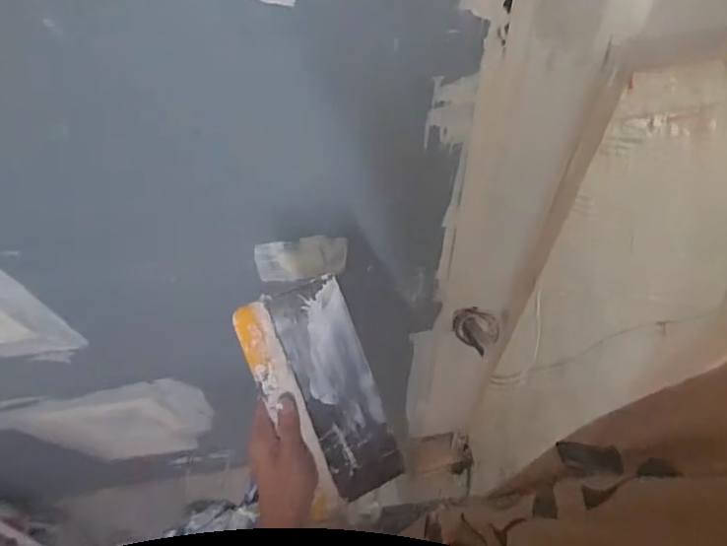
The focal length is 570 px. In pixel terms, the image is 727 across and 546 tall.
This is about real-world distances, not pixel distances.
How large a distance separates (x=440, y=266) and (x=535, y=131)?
1.143 ft

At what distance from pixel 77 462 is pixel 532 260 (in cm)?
188.7

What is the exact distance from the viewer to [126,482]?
213.3 centimetres

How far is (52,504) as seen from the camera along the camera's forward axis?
6.875 feet

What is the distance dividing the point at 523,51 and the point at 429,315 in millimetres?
649

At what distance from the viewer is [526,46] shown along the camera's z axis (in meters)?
0.629

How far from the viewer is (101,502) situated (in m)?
2.155

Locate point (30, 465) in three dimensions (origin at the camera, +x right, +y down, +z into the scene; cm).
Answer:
(-117.1, 67.6, 199.6)

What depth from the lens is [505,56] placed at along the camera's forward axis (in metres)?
0.636

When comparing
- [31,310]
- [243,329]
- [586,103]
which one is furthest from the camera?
[31,310]

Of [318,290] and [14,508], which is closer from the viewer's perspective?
[318,290]

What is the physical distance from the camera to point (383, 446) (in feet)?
2.108

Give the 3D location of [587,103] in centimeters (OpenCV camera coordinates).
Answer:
(28.0, -21.1, 71.1)

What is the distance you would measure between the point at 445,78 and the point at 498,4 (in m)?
0.102

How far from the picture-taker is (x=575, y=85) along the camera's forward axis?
684 millimetres

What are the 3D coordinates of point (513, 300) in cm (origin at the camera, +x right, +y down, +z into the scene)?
(31.6, 5.7, 119.5)

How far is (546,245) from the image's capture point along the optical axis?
3.319 ft

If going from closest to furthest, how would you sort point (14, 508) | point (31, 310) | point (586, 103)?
point (586, 103) < point (31, 310) < point (14, 508)

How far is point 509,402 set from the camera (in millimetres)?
2189

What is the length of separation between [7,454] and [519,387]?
1833 mm

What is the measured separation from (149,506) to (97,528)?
0.233 m

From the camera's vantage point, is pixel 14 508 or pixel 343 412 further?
pixel 14 508
